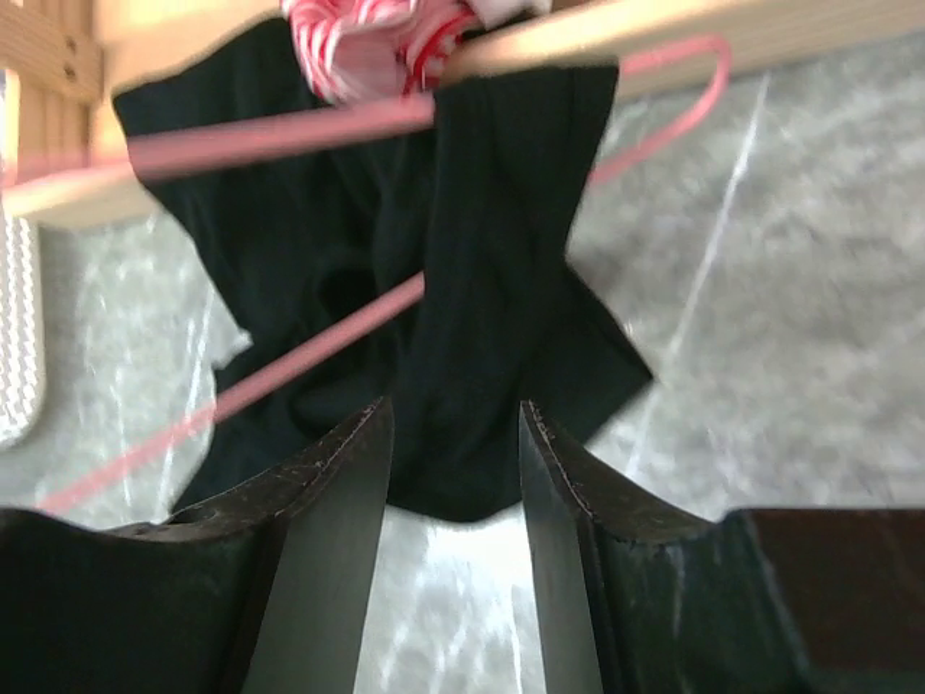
Centering the tool tip on the black cloth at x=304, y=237 calls for a sideways translation of 8.8cm left.
The approach-axis offset between the TCP and the black cloth is 16.1cm.
